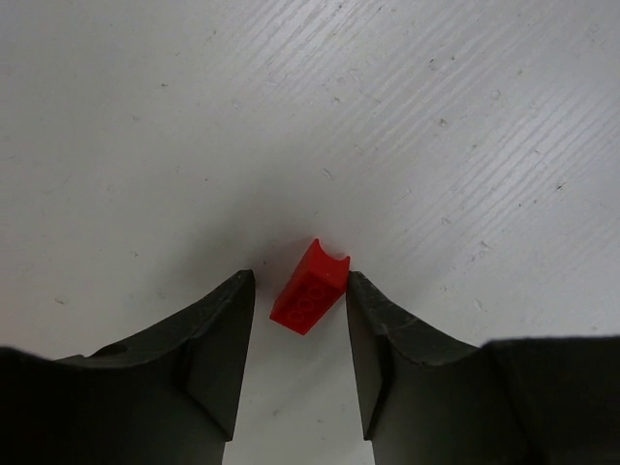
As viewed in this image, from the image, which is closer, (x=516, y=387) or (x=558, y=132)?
(x=516, y=387)

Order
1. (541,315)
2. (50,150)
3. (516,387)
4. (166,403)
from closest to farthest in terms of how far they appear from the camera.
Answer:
(516,387) → (166,403) → (50,150) → (541,315)

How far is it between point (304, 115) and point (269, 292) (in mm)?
69

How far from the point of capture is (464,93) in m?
0.131

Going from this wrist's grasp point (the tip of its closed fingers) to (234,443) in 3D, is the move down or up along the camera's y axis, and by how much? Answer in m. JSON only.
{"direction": "down", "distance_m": 0.080}

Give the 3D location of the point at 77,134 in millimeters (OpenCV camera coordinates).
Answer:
(-83, -37, 132)

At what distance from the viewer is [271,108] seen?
0.431 ft

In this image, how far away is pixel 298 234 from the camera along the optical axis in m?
0.146

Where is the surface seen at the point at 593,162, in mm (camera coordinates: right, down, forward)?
(104, -28, 140)

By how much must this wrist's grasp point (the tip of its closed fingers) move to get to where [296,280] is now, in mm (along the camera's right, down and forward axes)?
(0, -1, -13)

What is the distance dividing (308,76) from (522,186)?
89 millimetres

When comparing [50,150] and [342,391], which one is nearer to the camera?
[50,150]

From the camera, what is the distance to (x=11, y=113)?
130 mm

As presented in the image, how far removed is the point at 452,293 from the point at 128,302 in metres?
0.132

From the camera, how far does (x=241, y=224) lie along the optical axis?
144mm

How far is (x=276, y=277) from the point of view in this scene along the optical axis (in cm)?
15.1

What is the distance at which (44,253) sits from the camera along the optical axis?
0.145 m

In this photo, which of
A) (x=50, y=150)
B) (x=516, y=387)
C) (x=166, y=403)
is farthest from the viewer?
(x=50, y=150)

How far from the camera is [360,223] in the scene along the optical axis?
0.145 m

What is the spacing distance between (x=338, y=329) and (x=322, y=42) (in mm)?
109

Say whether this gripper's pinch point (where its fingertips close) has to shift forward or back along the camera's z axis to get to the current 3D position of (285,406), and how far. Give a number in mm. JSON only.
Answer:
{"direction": "forward", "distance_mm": 20}

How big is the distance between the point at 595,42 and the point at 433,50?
0.055m

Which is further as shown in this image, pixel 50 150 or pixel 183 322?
pixel 50 150

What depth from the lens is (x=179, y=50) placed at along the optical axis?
12.5 cm

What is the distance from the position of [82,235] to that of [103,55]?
6.5 cm

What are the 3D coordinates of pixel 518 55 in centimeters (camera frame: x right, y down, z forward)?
(7.0, -6.2, 12.8)

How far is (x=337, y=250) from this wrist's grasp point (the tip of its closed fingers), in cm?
1.9
